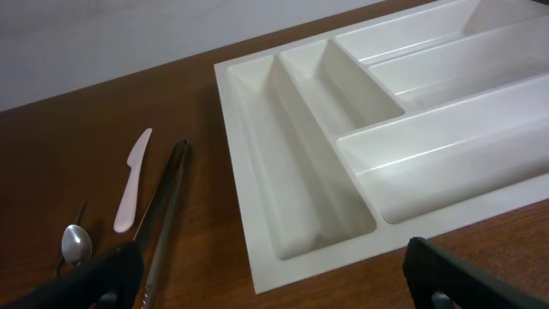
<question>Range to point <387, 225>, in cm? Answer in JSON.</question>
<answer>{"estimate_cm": 19}</answer>
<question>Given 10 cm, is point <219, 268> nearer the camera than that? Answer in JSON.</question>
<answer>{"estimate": false}</answer>
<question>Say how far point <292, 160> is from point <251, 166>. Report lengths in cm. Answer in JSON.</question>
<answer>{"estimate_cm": 8}</answer>
